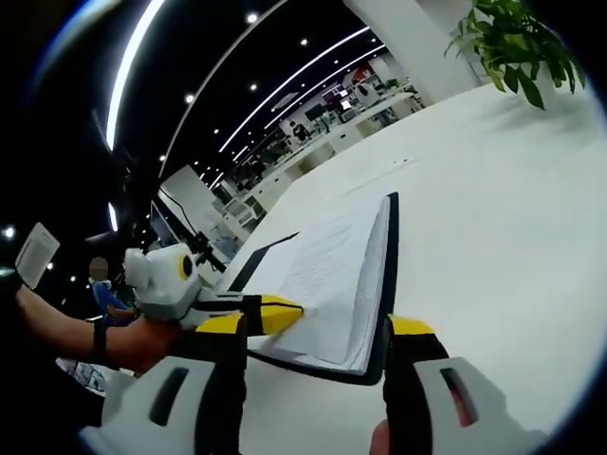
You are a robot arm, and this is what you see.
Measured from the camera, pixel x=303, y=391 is 16.5 centimetres away.
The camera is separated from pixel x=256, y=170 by 505.5 centimetres.
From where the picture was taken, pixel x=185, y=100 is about 221.0 centimetres away.
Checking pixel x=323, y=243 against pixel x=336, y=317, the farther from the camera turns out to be pixel x=323, y=243.
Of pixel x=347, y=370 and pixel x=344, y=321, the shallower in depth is pixel x=347, y=370.
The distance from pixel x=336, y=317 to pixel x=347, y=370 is 6.9 centimetres.
